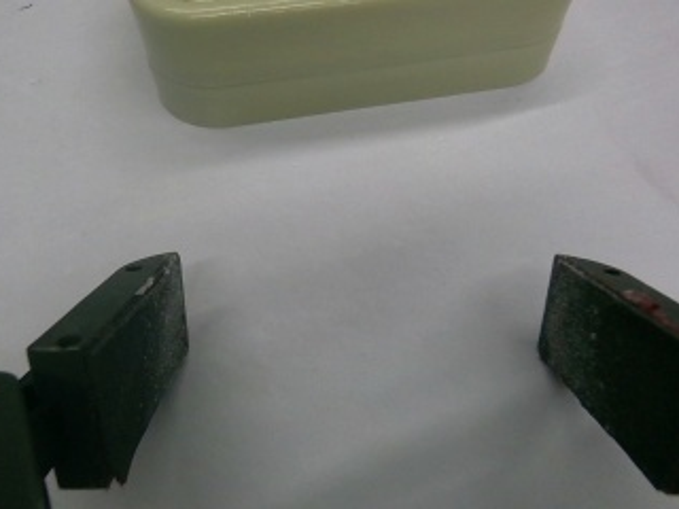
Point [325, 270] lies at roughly 11 cm from the camera.
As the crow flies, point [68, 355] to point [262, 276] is 5 cm.
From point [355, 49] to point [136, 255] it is 8 cm.
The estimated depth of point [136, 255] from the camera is 11 cm.
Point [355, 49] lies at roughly 12 cm from the camera.
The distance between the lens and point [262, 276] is 11 cm.
